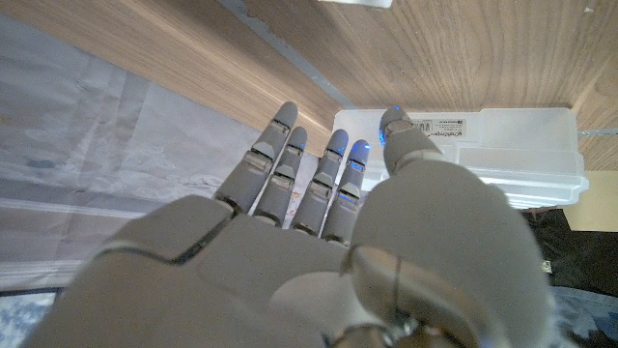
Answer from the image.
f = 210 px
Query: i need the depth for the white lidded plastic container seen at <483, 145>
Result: 27.0 cm
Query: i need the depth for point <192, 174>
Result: 40.3 cm
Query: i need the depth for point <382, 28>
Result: 19.0 cm
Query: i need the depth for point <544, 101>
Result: 25.1 cm
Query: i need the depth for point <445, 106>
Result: 29.3 cm
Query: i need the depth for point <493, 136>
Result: 26.8 cm
